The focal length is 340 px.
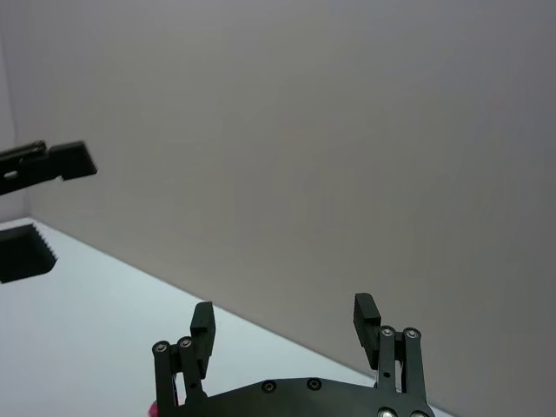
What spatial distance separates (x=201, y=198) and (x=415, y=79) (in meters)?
0.341

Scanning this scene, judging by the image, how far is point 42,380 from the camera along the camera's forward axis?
417 millimetres

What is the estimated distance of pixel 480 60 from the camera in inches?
11.53

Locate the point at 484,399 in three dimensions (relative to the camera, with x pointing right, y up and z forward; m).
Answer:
(0.230, -0.209, 0.372)

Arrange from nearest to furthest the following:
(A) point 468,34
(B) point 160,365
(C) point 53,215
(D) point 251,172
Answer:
(B) point 160,365, (A) point 468,34, (D) point 251,172, (C) point 53,215

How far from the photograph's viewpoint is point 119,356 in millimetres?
452

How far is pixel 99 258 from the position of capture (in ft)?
2.059

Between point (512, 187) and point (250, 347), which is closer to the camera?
point (512, 187)

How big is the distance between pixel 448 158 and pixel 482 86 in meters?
0.068

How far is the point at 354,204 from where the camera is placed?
1.296ft

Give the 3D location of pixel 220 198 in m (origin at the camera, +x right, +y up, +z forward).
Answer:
(-0.082, 0.015, 0.511)

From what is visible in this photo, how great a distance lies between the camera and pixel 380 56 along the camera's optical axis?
13.26 inches

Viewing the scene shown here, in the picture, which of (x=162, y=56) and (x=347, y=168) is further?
(x=162, y=56)

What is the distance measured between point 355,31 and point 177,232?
1.338 feet

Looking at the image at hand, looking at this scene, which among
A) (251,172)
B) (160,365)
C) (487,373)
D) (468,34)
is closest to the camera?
(160,365)

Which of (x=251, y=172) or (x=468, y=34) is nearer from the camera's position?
(x=468, y=34)

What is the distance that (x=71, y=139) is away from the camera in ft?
2.216

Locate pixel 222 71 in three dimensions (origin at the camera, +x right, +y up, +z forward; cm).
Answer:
(-6.8, 17.9, 44.4)

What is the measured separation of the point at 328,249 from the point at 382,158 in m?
0.134

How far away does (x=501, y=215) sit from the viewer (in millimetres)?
314

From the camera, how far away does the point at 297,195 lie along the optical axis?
0.436 m

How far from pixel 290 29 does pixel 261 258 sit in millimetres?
302

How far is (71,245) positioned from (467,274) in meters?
0.667
